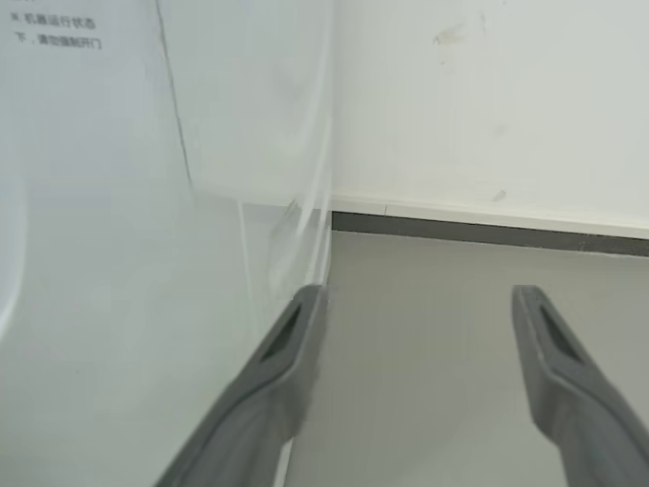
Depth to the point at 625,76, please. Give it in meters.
0.695 meters.
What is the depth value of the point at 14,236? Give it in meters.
0.251 meters.
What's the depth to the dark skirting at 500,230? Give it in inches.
34.5 inches.
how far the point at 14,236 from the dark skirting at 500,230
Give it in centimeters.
79.4 centimeters.
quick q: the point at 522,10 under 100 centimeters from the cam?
Yes.
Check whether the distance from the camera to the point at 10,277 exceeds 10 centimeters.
Yes.
